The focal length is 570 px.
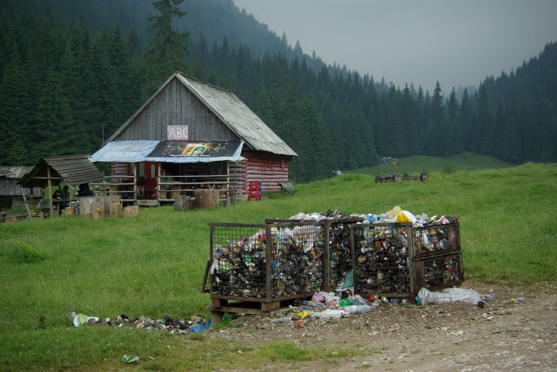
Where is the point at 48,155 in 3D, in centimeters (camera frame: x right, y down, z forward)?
(-2329, -314, 5784)

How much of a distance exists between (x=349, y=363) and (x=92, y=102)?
212 ft

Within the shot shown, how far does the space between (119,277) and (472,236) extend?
9.83 m

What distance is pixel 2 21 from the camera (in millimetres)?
75000

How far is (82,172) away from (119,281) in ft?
54.8

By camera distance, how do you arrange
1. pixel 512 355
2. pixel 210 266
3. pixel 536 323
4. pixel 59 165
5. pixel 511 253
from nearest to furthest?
1. pixel 512 355
2. pixel 536 323
3. pixel 210 266
4. pixel 511 253
5. pixel 59 165

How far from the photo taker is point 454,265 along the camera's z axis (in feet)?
37.4

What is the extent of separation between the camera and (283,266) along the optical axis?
10172 millimetres

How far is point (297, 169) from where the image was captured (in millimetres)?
77312

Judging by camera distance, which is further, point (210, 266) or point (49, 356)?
point (210, 266)

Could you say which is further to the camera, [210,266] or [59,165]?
[59,165]

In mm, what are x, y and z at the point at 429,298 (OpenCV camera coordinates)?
(2737, 2052, 10352)

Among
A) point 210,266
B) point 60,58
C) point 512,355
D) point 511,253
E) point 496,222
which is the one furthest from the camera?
point 60,58

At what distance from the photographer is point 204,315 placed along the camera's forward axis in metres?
11.6

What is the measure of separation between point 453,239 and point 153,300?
639 cm

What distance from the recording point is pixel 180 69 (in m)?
60.5

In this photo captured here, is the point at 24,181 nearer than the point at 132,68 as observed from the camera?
Yes

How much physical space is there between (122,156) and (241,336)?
2465 centimetres

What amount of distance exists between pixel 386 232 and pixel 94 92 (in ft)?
202

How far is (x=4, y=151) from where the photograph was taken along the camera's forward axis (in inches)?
2218

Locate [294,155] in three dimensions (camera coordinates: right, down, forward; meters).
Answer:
(1.05, -2.07, 38.78)

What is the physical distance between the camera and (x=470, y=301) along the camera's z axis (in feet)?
34.2

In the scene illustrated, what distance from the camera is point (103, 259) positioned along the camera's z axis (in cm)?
1609
